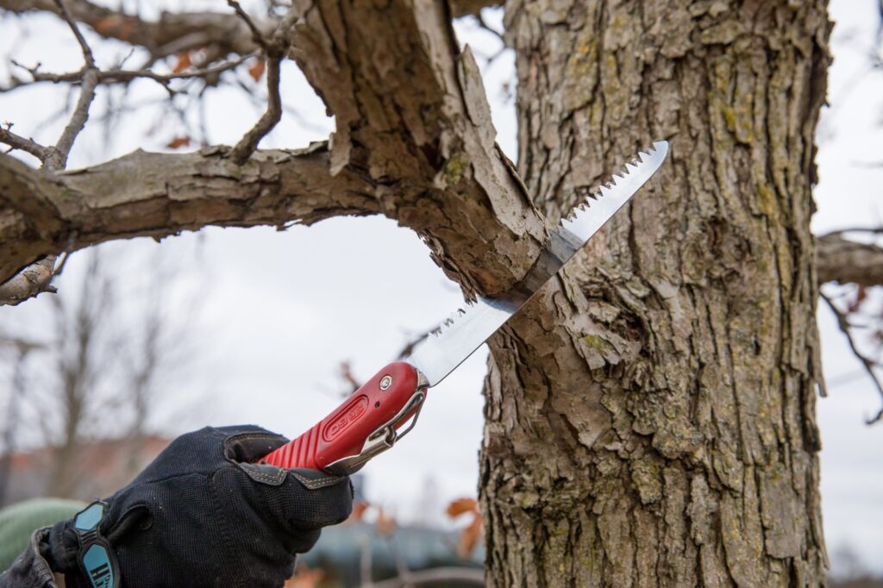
3D dist the metal blade @ (x=545, y=266) to the folding pruning saw @ (x=448, y=342): 81 mm
lens-to-folding pruning saw @ (x=448, y=342) distance: 665 mm
